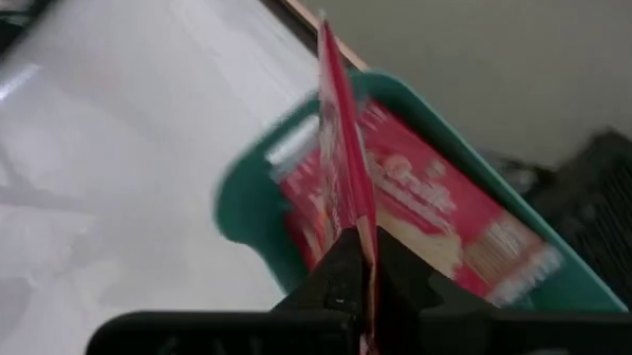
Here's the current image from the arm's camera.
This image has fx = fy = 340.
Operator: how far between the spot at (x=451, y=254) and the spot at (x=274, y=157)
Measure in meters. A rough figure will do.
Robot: 0.16 meters
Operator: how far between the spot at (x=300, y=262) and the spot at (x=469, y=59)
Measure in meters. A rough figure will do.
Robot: 0.30 meters
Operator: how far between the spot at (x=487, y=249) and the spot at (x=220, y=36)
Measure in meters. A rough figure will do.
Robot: 0.44 meters
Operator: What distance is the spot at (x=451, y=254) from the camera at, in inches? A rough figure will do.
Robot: 8 inches
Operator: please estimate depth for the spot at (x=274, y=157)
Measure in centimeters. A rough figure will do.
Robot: 29 centimeters
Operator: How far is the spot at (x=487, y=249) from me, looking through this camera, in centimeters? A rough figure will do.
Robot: 21 centimeters
